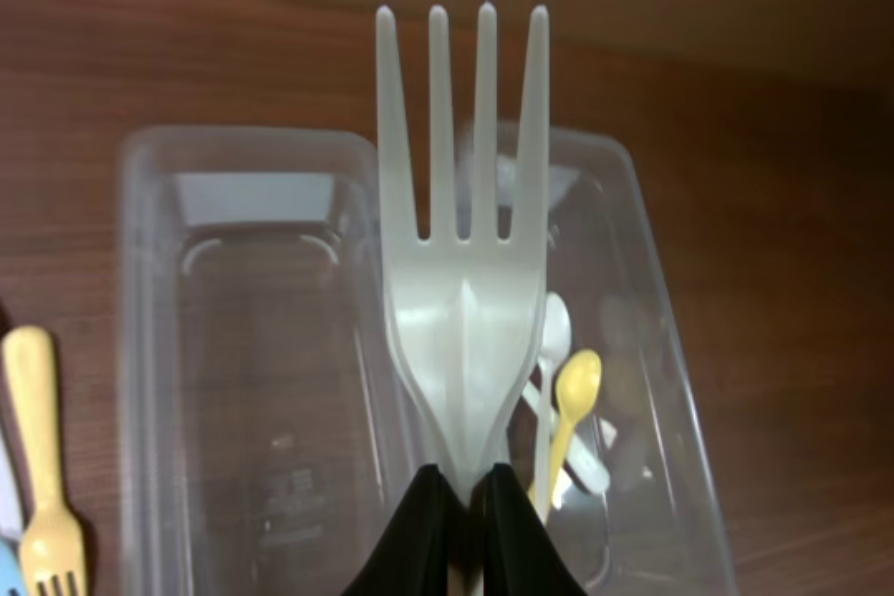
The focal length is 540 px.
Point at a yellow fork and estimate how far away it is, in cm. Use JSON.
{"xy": [52, 543], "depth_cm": 27.2}
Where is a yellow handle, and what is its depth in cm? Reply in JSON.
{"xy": [27, 341], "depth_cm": 30.1}
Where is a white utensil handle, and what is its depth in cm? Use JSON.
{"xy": [586, 464], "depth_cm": 38.1}
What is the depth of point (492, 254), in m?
0.114
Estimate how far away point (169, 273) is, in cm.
34.4
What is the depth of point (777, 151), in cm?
61.3
